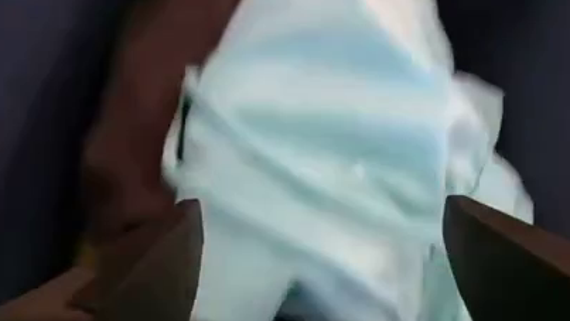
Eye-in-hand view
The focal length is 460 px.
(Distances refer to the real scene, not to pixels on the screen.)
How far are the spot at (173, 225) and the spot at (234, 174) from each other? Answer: Approximately 0.104 m.
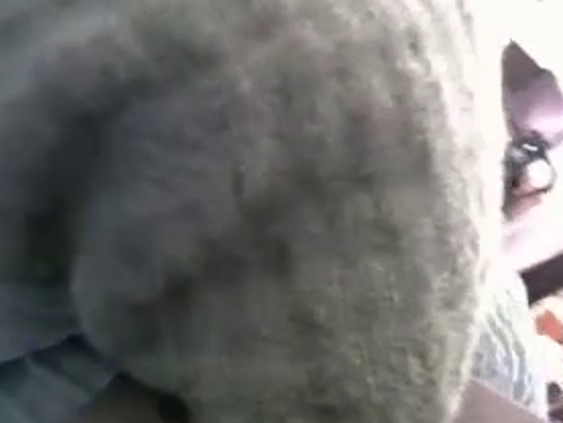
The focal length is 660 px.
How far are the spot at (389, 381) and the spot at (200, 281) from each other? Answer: Approximately 0.022 m.
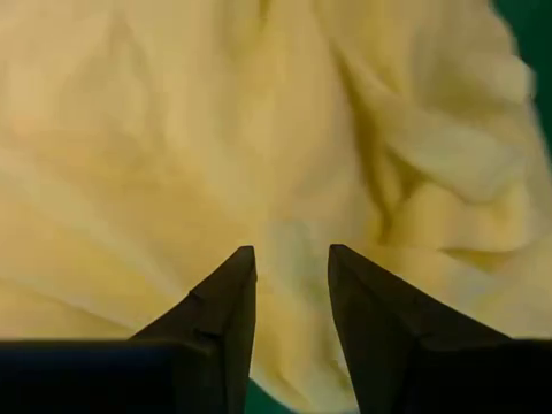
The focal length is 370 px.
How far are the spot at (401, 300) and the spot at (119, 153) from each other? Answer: Approximately 0.159 m.
